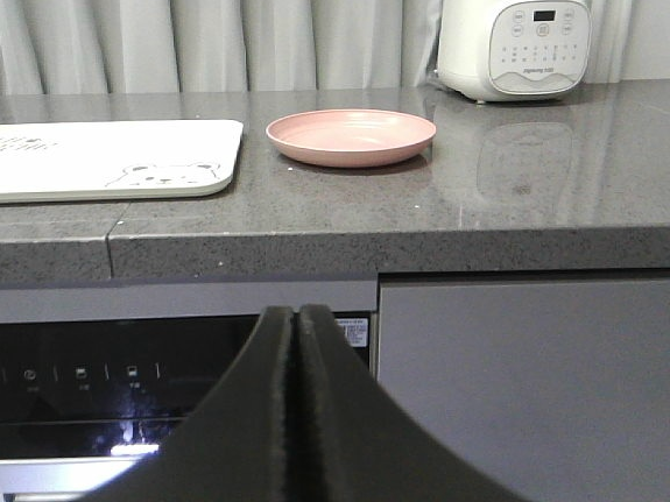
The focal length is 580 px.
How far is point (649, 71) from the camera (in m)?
1.074
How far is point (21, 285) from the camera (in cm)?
51.6
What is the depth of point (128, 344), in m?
0.543
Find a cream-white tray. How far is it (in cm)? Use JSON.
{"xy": [19, 163], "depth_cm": 66.0}
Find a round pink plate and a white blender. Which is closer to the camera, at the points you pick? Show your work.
Round pink plate: pixel (324, 138), depth ≈ 74.0 cm
White blender: pixel (515, 6), depth ≈ 82.3 cm
Compare the depths: 74.0 < 82.3
Closer: round pink plate
